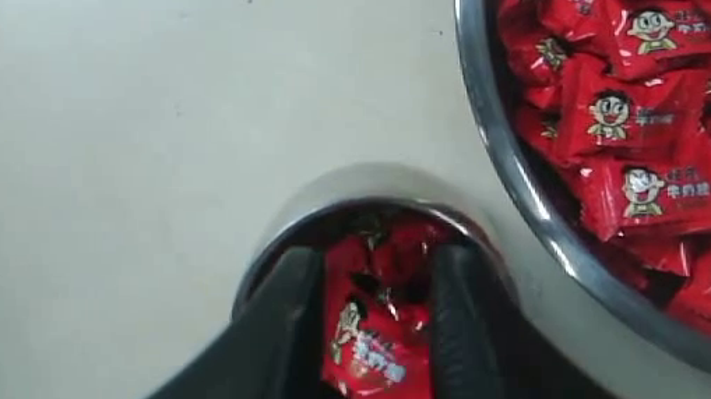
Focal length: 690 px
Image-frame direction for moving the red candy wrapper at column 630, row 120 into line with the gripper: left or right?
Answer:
left
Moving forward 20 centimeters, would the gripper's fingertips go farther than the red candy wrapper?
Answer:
Yes.
